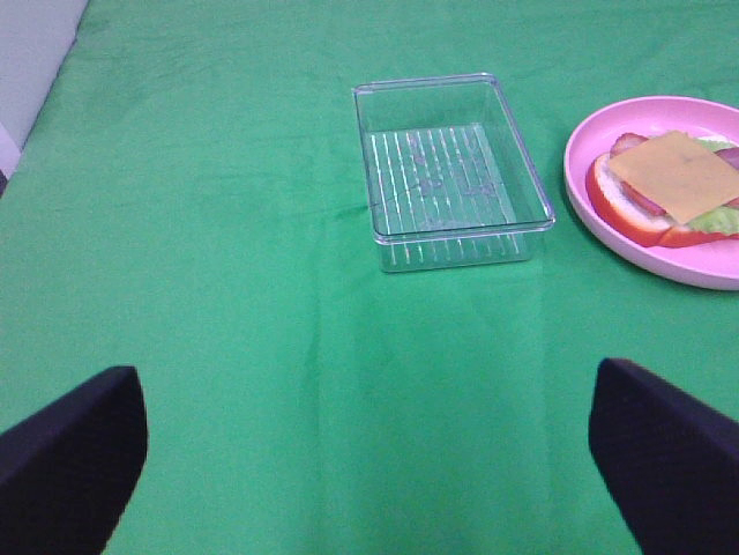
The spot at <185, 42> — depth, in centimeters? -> 66.5 cm
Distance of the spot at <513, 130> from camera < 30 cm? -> No
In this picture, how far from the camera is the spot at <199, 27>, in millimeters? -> 687 mm
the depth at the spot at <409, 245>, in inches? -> 17.0 in
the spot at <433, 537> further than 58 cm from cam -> No
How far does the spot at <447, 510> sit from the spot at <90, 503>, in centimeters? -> 27.8 cm
